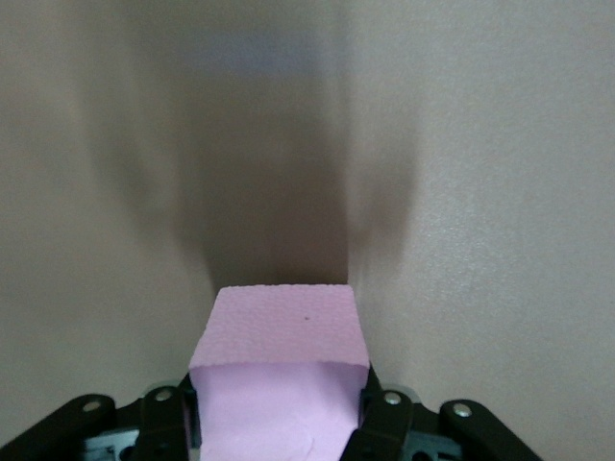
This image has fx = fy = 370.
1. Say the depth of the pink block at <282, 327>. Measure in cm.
13.4 centimetres
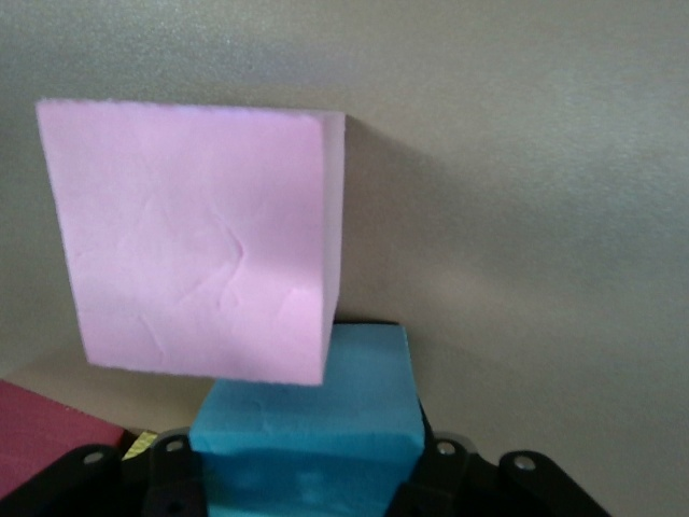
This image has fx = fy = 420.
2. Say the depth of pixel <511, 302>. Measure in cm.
15.2 centimetres
